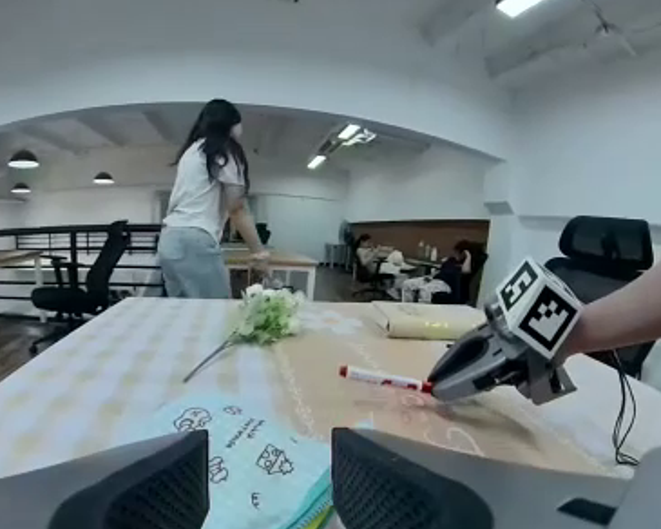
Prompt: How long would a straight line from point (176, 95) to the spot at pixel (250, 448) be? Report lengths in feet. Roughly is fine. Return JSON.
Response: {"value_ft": 10}

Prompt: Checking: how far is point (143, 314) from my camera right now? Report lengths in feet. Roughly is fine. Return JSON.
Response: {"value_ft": 2}

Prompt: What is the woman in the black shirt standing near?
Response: Her shirt is white; she's standing by a table.

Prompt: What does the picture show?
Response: A hand-held gripper with black-and-white markers holds a pen over a covered table with flowers on it, while people stand and sit in the room behind.

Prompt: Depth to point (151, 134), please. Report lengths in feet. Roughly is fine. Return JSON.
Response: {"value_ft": 13}

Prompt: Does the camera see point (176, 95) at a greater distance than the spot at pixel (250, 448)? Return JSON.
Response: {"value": true}

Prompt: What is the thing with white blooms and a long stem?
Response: It is a bunch of white flowers with greenery.

